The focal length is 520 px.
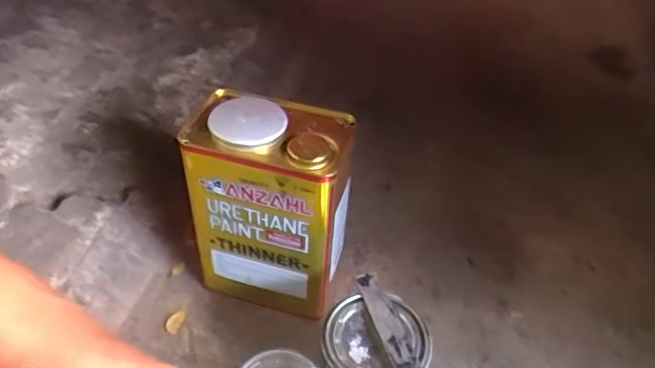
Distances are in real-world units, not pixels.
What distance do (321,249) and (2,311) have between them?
0.318 m

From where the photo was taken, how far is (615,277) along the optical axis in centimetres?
69.5

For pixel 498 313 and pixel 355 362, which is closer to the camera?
pixel 355 362

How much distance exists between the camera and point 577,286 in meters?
0.686

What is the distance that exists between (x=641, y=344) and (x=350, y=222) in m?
0.388

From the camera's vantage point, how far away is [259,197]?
1.710 ft

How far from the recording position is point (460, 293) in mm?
675

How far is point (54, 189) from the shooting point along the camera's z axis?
74.3 cm

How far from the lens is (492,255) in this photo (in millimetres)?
721

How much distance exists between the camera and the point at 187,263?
27.92 inches

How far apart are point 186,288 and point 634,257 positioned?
2.000 feet

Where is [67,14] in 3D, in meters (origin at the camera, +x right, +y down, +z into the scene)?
(-0.547, -0.356, 1.079)

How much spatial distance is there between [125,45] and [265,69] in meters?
0.273

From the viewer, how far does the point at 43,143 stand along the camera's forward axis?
0.799m

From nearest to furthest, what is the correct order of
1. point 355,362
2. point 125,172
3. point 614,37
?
point 355,362 < point 125,172 < point 614,37

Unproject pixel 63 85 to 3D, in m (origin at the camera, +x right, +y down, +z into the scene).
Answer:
(-0.462, -0.172, 0.900)

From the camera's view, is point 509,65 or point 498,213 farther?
point 509,65

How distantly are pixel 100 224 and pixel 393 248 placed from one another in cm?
39.8

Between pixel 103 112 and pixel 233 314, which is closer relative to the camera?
pixel 233 314

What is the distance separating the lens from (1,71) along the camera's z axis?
3.016ft

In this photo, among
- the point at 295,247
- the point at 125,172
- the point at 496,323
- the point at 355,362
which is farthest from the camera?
the point at 125,172

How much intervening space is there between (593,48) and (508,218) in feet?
3.145

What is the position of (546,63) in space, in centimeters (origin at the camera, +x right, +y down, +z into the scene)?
(64.9, -35.6, 154.7)
